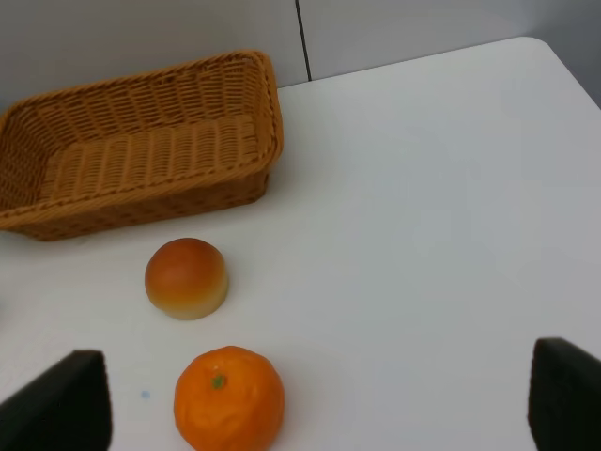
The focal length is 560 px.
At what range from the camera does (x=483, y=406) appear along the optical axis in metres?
0.377

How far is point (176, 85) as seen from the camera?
591mm

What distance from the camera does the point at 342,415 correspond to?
387 mm

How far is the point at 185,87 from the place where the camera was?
595mm

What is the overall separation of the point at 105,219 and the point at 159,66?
0.194 m

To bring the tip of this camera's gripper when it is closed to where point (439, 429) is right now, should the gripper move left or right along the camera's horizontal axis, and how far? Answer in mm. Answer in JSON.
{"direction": "right", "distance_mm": 87}

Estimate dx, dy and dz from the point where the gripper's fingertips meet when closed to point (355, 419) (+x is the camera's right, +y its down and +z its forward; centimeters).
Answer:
(3.3, 9.7, 26.4)

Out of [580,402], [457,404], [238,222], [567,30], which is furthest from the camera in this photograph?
[567,30]

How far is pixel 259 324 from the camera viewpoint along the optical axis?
446 millimetres

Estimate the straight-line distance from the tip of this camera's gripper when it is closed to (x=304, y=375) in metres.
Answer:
0.301

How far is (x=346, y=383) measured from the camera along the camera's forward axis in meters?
0.402

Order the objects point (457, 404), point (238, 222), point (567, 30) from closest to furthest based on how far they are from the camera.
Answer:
point (457, 404)
point (238, 222)
point (567, 30)

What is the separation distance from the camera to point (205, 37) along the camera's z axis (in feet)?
1.947

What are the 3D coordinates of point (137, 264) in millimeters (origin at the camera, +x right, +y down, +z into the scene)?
(-145, 31, 508)

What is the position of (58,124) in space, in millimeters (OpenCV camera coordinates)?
(-256, -113, 609)

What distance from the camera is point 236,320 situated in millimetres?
452

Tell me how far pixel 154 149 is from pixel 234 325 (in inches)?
9.86

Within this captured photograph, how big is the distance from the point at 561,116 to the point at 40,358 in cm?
51.6

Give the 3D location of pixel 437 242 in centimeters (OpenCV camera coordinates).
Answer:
(11.5, 1.1, 47.4)

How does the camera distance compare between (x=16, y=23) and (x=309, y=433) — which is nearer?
(x=309, y=433)

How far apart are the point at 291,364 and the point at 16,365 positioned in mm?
223

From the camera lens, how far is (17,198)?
21.89 inches

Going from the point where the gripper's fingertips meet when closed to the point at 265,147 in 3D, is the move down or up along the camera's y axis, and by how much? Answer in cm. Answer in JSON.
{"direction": "up", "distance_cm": 10.1}

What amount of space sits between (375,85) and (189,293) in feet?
1.104

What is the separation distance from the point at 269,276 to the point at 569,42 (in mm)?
466

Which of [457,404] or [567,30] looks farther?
[567,30]

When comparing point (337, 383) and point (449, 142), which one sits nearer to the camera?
point (337, 383)
